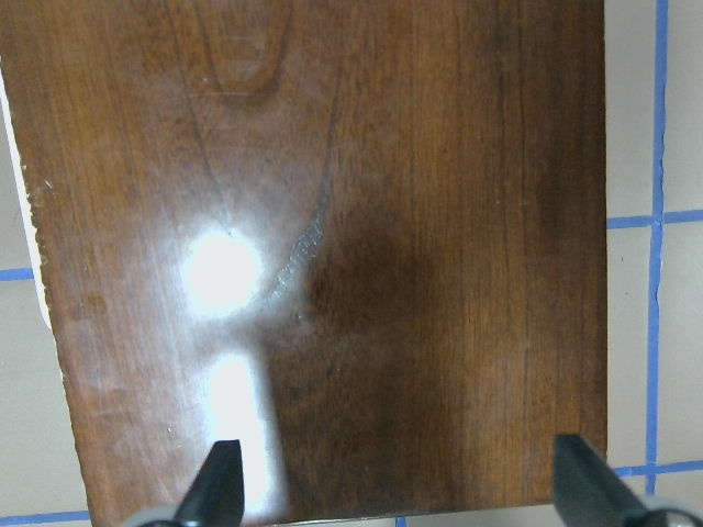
- Compute the depth of pixel (546, 119) in camera coordinates.
Options: 225 millimetres | 116 millimetres
- 225 millimetres
- Say whether pixel (533, 47) is located less than 150 millimetres from the camera that shot this.
Options: No | Yes
- No
- Estimate how far from the lens pixel (598, 287) is.
Options: 238 millimetres | 149 millimetres
- 238 millimetres
